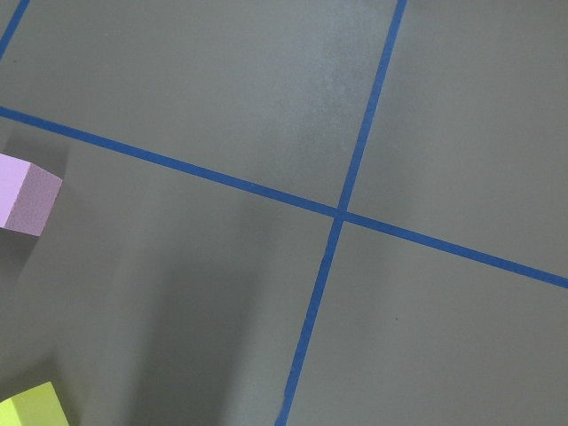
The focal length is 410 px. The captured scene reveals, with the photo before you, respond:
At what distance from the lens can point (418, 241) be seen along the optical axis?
1.372 ft

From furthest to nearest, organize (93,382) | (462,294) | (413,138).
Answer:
(413,138)
(462,294)
(93,382)

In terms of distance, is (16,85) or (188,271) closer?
(188,271)

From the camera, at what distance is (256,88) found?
1.448ft

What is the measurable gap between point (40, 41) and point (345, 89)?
33.5 cm

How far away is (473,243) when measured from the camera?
0.420 m

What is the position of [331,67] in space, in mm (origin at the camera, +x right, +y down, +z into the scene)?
(52, -159, 449)

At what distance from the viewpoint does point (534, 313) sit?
410 millimetres

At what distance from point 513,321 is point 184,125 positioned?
390mm

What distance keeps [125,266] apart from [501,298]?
0.376m

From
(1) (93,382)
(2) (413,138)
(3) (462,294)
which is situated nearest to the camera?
(1) (93,382)

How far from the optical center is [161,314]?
1.297 feet

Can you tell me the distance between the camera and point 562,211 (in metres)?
0.430

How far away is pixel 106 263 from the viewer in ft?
1.320

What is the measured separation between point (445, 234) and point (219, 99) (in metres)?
0.276

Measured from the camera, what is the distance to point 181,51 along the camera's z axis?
0.446 metres

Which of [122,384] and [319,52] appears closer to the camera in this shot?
[122,384]

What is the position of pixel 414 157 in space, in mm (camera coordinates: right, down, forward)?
(138, -57, 434)

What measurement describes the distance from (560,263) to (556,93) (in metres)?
0.189

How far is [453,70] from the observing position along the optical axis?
17.88 inches

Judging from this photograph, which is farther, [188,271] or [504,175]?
[504,175]

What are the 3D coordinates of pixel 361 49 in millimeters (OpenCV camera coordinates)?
(86, -180, 455)

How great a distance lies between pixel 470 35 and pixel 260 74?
243 mm
